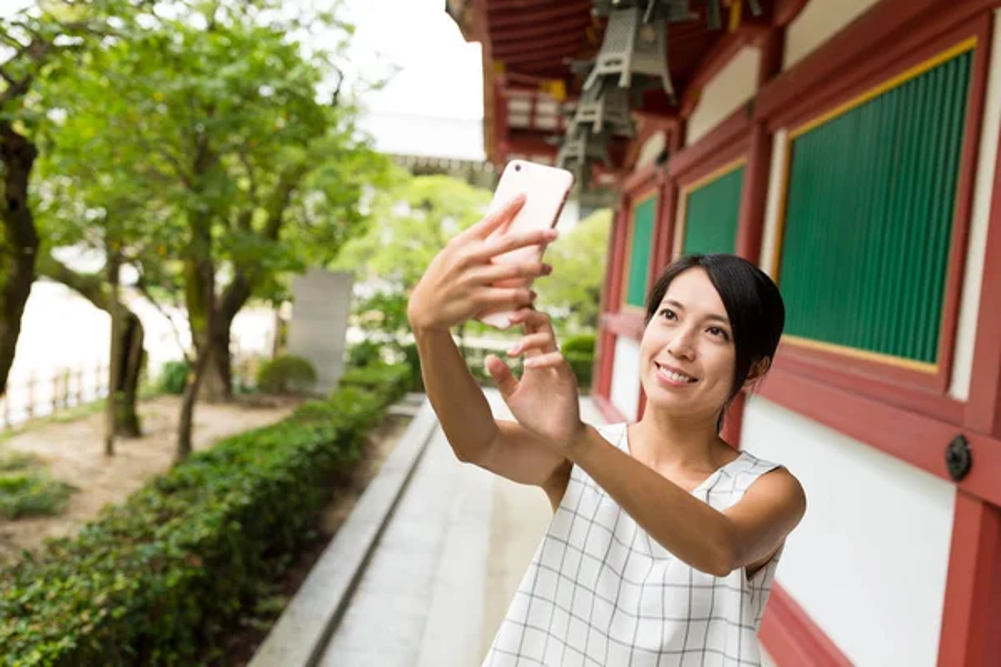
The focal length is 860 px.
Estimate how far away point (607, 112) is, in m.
3.779
